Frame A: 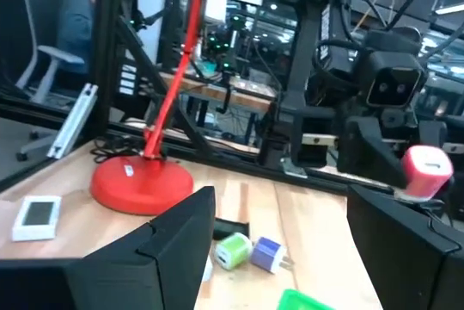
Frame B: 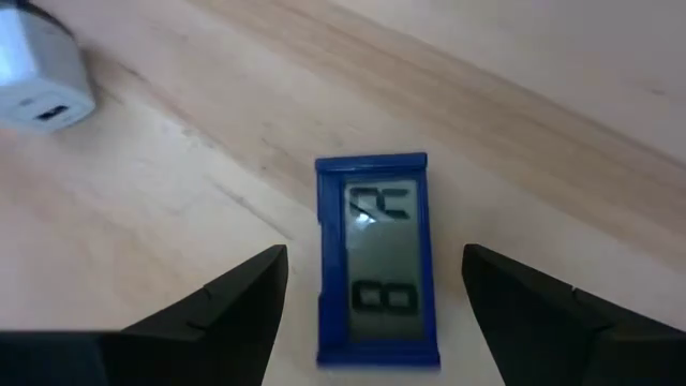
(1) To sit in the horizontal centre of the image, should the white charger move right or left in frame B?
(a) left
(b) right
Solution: (b)
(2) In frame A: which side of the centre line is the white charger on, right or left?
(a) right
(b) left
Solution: (b)
